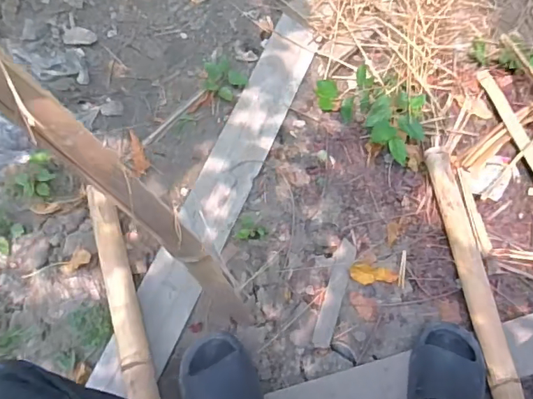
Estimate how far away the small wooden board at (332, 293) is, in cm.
95.2
